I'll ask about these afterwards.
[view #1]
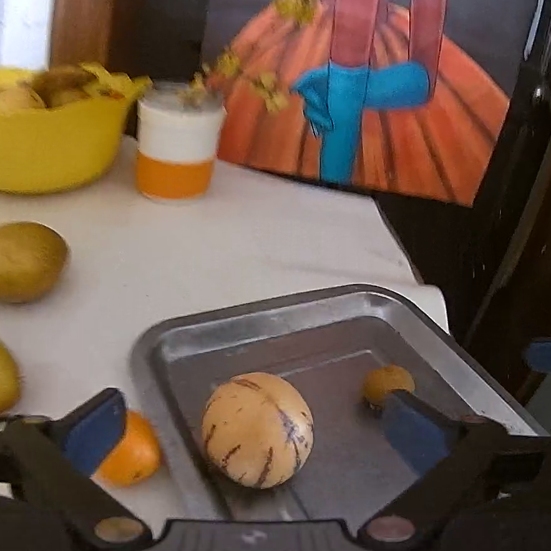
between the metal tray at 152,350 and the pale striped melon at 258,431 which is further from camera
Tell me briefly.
the metal tray
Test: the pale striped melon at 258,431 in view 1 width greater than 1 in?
yep
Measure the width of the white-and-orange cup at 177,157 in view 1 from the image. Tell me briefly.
Probably around 3.0 in.
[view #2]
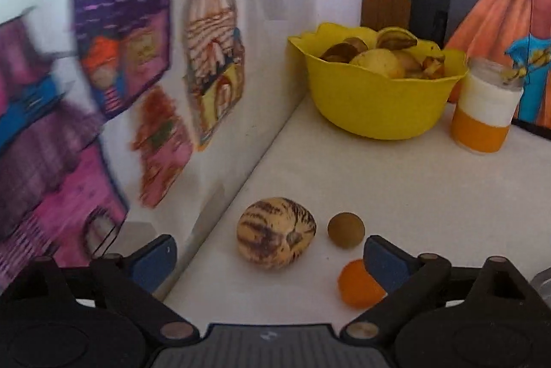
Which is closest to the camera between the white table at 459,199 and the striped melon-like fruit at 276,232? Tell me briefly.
The striped melon-like fruit is closer to the camera.
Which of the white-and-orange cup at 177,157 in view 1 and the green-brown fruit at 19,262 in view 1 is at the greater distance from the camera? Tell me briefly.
That's the white-and-orange cup.
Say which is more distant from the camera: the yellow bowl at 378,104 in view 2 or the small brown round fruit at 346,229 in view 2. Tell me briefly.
The yellow bowl is further.
